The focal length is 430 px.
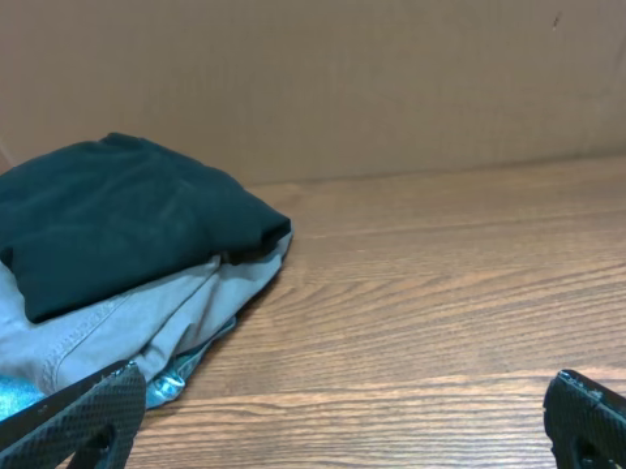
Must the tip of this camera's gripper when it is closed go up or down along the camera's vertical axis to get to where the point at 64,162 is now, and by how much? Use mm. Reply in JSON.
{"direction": "up", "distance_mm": 94}

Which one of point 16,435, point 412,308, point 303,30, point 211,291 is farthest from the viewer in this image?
point 303,30

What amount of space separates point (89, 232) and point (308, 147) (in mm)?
335

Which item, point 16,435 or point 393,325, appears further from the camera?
point 393,325

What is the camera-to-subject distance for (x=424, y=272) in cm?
39.9

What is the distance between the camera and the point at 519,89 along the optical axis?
1.723 feet

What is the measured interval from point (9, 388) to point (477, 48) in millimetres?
546

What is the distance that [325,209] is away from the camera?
1.765ft

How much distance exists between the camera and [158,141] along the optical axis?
584 mm

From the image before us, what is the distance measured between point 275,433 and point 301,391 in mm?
35

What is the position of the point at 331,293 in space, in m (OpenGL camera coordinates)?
(0.018, -0.054, -0.389)

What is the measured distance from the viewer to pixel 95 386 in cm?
8.2

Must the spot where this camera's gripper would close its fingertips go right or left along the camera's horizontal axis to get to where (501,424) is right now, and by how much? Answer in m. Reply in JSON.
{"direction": "right", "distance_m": 0.111}

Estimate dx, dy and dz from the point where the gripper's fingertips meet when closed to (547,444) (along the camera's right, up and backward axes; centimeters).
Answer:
(13.2, -9.2, -14.4)

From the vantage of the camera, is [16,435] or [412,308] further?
[412,308]

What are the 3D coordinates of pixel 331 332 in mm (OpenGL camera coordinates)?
(16, -80, -345)

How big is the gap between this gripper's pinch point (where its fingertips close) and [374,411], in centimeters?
20.2

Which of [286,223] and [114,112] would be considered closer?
[286,223]

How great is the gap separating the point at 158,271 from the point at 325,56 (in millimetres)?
336

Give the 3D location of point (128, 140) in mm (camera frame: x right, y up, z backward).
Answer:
(-175, 90, -420)

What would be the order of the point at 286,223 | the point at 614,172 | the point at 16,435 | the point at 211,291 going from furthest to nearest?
the point at 614,172 > the point at 286,223 > the point at 211,291 > the point at 16,435

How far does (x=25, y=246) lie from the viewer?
0.30 m

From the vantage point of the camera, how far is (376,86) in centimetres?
52.7

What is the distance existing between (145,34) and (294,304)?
359 mm

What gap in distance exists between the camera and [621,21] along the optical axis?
1.548ft

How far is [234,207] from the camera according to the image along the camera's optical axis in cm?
35.3

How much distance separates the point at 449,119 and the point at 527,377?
37.4 centimetres
